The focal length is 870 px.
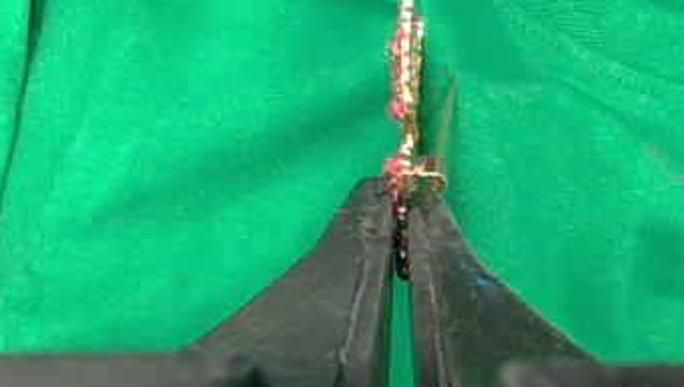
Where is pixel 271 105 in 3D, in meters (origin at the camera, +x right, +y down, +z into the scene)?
(-0.016, -0.021, 0.202)

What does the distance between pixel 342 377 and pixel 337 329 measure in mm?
18

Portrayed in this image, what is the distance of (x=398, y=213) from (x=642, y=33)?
3.46 inches

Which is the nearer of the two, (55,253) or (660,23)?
(660,23)

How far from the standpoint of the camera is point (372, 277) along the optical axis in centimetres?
10.3

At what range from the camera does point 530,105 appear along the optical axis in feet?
0.589

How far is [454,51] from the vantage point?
0.571ft

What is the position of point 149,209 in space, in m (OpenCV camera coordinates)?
(-0.044, 0.003, 0.206)

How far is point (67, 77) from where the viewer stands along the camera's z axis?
21.4 centimetres

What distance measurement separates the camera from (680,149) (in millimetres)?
181

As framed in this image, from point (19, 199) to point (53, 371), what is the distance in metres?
0.188

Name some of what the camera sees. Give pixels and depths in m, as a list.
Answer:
- green garment (81, 75): 0.213 m
- brooch (406, 79): 0.145 m

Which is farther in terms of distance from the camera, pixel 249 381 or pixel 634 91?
pixel 634 91

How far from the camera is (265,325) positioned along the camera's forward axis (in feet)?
0.291

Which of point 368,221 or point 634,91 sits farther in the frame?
point 634,91

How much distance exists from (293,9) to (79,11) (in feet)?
0.181

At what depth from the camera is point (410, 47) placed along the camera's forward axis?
146 millimetres

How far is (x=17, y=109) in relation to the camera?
0.706 ft
